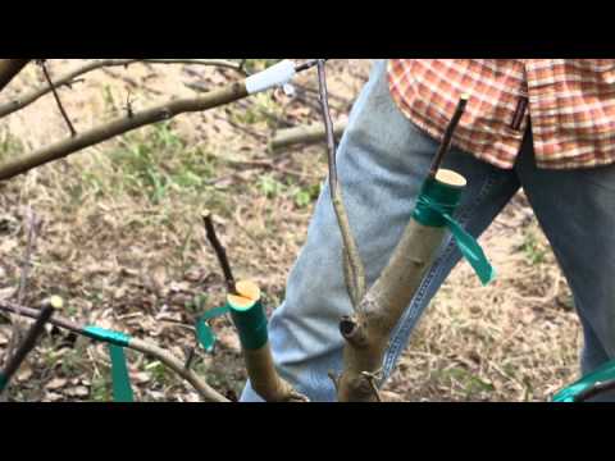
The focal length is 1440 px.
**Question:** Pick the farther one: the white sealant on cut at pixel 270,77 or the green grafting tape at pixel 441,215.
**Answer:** The white sealant on cut

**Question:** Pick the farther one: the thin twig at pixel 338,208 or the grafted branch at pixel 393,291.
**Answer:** The thin twig

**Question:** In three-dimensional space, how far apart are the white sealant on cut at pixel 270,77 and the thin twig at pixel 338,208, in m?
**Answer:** Roughly 0.317 m

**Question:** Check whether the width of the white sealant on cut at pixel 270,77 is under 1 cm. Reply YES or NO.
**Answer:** NO

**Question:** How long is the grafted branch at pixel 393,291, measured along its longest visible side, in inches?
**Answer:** Roughly 12.5 in

